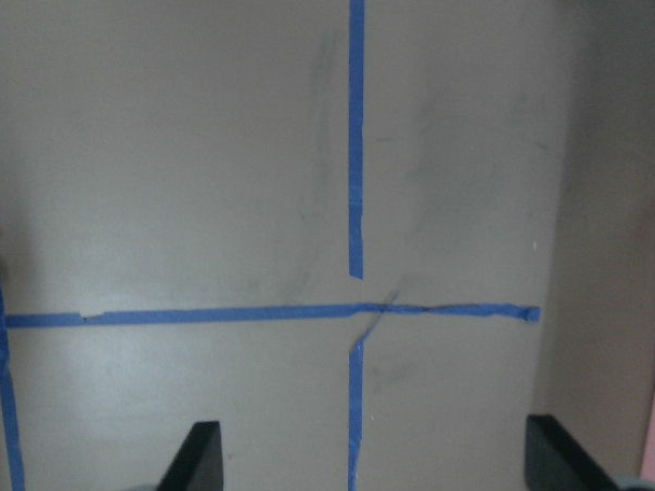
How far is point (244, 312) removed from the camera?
346mm

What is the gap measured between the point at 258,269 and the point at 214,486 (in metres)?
0.212

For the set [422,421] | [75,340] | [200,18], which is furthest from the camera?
[422,421]

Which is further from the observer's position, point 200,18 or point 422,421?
point 422,421

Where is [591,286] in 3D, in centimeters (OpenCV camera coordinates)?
(19.2, 3.0, 36.0)

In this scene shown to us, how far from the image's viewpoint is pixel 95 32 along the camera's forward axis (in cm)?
31.3

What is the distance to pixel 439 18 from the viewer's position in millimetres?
324

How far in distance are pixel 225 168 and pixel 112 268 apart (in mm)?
102

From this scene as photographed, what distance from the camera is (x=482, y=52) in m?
0.329

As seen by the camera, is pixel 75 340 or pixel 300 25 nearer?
pixel 300 25

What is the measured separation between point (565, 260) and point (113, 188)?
31.4 cm

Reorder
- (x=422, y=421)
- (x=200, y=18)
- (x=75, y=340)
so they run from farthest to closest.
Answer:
(x=422, y=421)
(x=75, y=340)
(x=200, y=18)

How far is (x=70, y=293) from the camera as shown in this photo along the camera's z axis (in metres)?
0.336

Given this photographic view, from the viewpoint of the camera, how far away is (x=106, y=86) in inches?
12.51

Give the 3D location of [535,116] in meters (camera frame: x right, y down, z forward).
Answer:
(0.141, -0.087, 0.338)

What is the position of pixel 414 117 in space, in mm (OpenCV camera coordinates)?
(58, -85, 333)

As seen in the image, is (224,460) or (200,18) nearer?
(200,18)

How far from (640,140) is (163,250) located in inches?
13.26

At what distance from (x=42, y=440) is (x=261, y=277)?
0.194m

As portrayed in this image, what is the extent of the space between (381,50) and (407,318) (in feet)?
0.598

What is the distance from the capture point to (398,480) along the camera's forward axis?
0.375 m

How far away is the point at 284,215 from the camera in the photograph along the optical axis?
338mm

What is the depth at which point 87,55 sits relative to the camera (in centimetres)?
31.4
